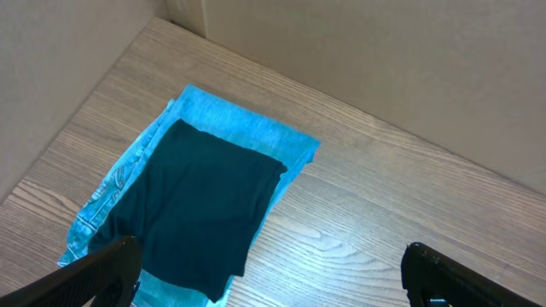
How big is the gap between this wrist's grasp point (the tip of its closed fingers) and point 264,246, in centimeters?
37.2

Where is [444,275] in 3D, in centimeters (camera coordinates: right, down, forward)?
(4.5, 3.2, 7.3)

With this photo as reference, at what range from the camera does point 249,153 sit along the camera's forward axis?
1.262ft

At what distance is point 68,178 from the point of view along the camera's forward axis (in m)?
0.444

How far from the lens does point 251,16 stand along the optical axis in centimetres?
45.5

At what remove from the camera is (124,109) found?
49.4cm

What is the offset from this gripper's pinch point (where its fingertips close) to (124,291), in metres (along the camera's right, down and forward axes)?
(-0.046, 0.009, -0.009)

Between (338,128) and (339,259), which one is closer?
(339,259)

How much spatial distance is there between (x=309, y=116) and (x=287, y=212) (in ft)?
0.623

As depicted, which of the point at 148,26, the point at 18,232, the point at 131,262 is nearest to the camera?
the point at 131,262

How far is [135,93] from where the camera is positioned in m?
0.507

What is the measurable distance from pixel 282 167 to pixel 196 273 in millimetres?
168

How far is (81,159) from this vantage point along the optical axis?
456 mm

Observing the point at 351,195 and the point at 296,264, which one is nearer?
the point at 296,264

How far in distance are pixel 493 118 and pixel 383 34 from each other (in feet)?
0.745

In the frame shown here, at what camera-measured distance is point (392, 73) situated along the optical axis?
1.432 ft

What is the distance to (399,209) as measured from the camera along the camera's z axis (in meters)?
0.498

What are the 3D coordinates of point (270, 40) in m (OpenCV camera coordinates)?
(-0.006, -0.200, 0.486)

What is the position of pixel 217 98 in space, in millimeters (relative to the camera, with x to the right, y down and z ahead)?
(-97, -95, 471)

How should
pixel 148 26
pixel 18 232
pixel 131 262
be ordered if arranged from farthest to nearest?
pixel 148 26, pixel 18 232, pixel 131 262

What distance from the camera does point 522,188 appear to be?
1.784ft

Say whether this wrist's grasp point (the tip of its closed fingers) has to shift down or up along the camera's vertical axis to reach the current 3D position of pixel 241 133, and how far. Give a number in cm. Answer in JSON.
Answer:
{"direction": "up", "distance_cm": 6.7}

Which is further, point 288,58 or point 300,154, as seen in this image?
point 288,58

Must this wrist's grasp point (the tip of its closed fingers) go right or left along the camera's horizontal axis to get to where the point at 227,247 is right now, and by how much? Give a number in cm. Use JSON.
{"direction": "left", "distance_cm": 5.5}

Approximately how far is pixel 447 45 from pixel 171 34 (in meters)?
0.488

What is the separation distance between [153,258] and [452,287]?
1.070ft

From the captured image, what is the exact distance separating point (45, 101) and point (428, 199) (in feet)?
2.165
